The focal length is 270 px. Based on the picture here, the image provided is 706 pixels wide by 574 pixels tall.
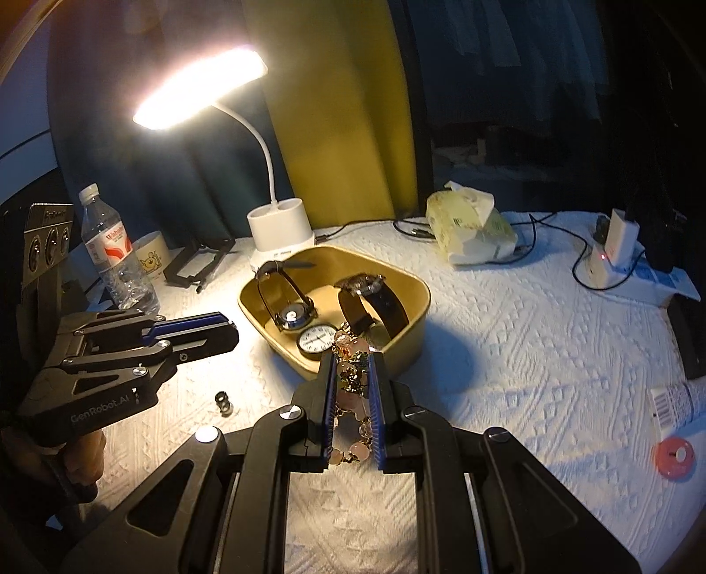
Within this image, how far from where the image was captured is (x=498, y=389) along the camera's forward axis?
172 millimetres

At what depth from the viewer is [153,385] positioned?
0.096m

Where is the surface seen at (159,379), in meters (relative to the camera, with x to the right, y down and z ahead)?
(-0.093, 0.043, 0.102)

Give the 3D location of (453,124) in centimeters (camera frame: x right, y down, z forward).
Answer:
(16.8, -27.7, 36.5)

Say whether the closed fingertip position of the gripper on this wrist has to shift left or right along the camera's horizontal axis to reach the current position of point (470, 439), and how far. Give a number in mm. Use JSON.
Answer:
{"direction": "right", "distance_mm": 35}

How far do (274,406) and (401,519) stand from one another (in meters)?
0.132

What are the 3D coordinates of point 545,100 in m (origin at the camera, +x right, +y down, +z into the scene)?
(0.344, -0.339, 0.297)

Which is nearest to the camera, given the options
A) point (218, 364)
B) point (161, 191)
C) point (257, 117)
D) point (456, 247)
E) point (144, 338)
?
point (144, 338)

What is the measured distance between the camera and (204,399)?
0.698 feet

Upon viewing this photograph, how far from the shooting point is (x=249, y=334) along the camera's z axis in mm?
278

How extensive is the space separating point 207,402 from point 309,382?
6.84 inches

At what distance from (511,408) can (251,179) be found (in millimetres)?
494

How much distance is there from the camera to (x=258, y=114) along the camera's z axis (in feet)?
1.192

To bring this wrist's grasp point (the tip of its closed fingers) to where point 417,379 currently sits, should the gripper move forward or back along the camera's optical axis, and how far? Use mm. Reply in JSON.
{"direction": "forward", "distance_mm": 70}

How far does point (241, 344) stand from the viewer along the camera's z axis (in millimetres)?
268

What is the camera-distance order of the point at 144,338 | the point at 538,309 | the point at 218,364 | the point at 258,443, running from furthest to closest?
the point at 218,364
the point at 538,309
the point at 144,338
the point at 258,443

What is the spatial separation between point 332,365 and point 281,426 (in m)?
0.040

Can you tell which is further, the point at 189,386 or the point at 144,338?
the point at 189,386

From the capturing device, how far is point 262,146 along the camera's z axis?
0.325 metres

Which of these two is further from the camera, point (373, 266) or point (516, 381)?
point (373, 266)

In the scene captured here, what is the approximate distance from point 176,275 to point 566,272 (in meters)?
0.576

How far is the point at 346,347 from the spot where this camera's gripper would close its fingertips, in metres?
0.010

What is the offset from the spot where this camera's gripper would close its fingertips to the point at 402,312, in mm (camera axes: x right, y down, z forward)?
(35, -22, 65)

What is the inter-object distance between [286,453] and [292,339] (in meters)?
0.191

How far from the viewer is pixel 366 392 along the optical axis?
11.8 centimetres

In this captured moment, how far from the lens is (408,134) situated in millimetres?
345
